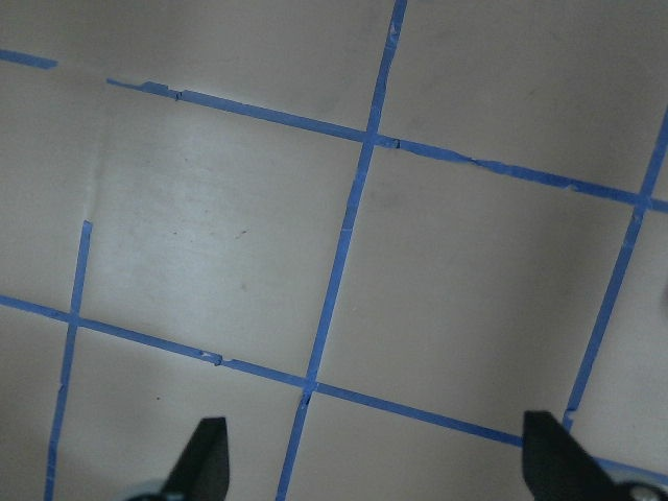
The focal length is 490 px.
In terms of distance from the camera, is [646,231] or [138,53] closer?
[646,231]

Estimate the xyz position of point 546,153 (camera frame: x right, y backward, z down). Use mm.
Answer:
(181, -417, -83)

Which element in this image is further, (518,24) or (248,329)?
(248,329)

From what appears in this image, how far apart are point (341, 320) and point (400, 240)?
0.094 m

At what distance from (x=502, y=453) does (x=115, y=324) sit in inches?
15.67

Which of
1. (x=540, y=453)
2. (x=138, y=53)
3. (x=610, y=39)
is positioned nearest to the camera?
(x=540, y=453)

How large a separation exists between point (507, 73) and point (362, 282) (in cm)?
22.0

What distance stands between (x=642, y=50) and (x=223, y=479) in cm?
44.7

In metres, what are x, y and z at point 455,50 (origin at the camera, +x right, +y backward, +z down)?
(0.102, -0.414, -0.171)

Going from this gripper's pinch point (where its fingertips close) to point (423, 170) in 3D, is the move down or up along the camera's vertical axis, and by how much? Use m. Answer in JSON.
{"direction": "up", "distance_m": 0.129}

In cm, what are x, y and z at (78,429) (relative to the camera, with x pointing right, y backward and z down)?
(-27.1, -50.9, 18.8)

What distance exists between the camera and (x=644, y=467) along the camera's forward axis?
444 millimetres

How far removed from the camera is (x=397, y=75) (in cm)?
42.3

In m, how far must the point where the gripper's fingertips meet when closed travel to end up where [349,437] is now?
0.339

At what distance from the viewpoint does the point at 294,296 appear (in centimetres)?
46.1

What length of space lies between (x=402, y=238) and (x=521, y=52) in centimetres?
18.6

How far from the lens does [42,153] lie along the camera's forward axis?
1.547ft

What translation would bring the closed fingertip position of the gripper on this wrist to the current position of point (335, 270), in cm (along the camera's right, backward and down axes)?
(-1.2, -29.3, -3.9)

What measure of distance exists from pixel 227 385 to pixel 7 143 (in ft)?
1.054

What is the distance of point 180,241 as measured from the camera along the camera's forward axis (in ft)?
1.533

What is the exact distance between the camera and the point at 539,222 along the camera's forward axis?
426 millimetres

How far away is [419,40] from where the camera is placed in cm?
41.6

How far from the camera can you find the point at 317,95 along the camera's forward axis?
17.06 inches

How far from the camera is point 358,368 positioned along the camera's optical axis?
46.4cm

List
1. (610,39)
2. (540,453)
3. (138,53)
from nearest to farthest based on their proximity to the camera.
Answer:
(540,453) → (610,39) → (138,53)

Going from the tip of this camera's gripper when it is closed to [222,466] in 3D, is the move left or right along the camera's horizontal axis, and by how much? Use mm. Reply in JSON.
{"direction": "left", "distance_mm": 44}
